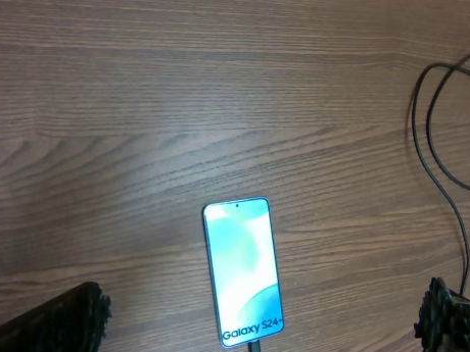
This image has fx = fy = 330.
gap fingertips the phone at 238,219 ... 10.9 inches
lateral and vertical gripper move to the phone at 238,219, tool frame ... left: 1.4 inches; down: 4.9 inches
